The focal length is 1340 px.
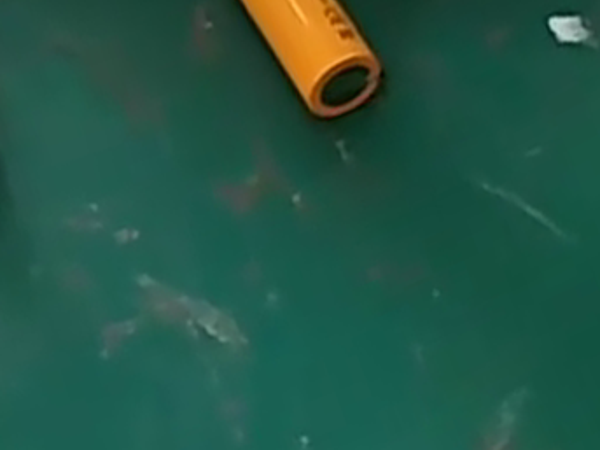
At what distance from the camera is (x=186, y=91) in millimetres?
370

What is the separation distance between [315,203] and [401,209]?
22 millimetres

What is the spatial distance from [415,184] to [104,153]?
84 millimetres

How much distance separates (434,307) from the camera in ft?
1.081

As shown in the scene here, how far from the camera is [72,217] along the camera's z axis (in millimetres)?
352

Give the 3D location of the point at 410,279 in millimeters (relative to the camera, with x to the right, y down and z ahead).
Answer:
(28, 14, 334)

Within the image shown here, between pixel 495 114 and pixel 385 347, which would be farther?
pixel 495 114

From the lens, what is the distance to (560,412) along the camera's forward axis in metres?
0.312

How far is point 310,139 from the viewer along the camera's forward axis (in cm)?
35.9

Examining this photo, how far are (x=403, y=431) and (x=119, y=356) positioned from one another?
0.072 meters

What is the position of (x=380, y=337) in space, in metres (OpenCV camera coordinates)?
(0.020, 0.027, 0.326)

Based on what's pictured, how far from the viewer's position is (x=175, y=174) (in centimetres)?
35.7

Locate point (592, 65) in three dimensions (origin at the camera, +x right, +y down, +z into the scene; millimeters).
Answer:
(80, -43, 369)

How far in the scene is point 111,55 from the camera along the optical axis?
1.246 feet

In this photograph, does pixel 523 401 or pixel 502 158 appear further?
pixel 502 158

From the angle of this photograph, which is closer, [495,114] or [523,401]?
[523,401]

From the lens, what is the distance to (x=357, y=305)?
332 mm

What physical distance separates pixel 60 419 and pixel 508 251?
118 mm

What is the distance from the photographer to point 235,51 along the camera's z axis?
37.6 centimetres
